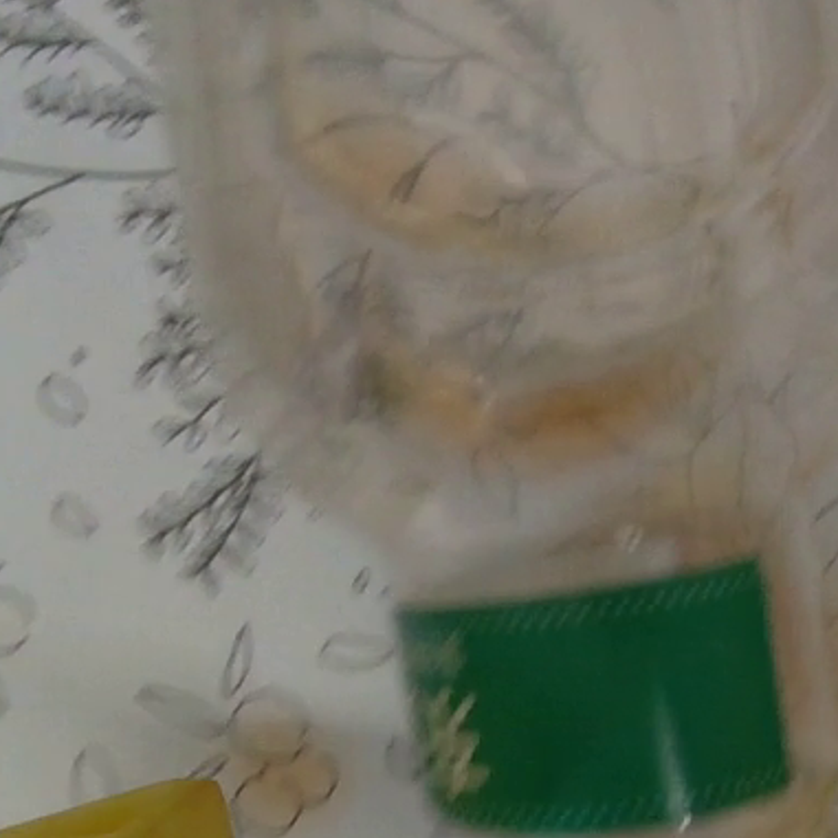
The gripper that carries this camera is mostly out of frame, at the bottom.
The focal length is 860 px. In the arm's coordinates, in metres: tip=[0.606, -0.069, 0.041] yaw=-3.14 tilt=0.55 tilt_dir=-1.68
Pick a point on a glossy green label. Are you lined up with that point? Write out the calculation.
Glossy green label: pixel (594, 709)
Spot straight below the gripper: (558, 814)
Error right in the picture ≈ 0.001 m
Error up in the picture ≈ 0.016 m
Picture right, in the arm's axes = (cos(yaw), sin(yaw)) = (cos(-3.14), sin(-3.14)) = (-1.000, -0.002)
Picture up, in the arm's axes = (-sin(yaw), cos(yaw)) = (0.002, -1.000)
Move = error right × picture right + error up × picture up = 0.001 × (-1.000, -0.002) + 0.016 × (0.002, -1.000) = (-0.001, -0.016) m
New position = tip + move = (0.606, -0.069) + (-0.001, -0.016) = (0.605, -0.085) m
Length of the move = √((-0.001)² + (-0.016)²) = 0.016 m
Lined up (within 0.02 m)? 0.016 < 0.02, so yes
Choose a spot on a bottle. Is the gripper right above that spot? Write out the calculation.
Bottle: pixel (561, 247)
Spot straight below the gripper: (558, 814)
Error right in the picture ≈ 0.002 m
Error up in the picture ≈ 0.069 m
Picture right, in the arm's axes = (cos(yaw), sin(yaw)) = (cos(-3.14), sin(-3.14)) = (-1.000, -0.002)
Picture up, in the arm's axes = (-sin(yaw), cos(yaw)) = (0.002, -1.000)
Move = error right × picture right + error up × picture up = 0.002 × (-1.000, -0.002) + 0.069 × (0.002, -1.000) = (-0.002, -0.069) m
New position = tip + move = (0.606, -0.069) + (-0.002, -0.069) = (0.604, -0.138) m
Length of the move = √((-0.002)² + (-0.069)²) = 0.069 m
Lined up (within 0.02 m)? 0.069 ≥ 0.02, so no
